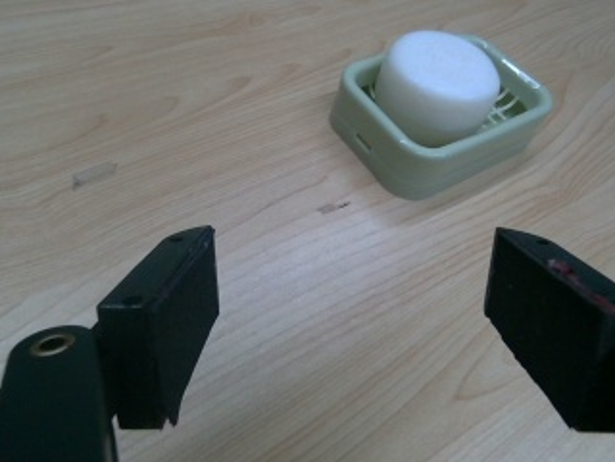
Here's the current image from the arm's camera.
### Range to the green soap dish near (404, 164)? Use a full sentence.
By my estimate, the green soap dish near (404, 164) is 218mm from the camera.

### Tell me the distance between the green soap dish near (404, 164) and the white round block near (435, 85). Use a full sentence.
The segment joining the green soap dish near (404, 164) and the white round block near (435, 85) has a length of 42mm.

### Who is nearer to the camera, the white round block near (435, 85) or the spot at (348, 22)? Use a full sentence.
From the camera's viewpoint, the closer of the white round block near (435, 85) and the spot at (348, 22) is the white round block near (435, 85).

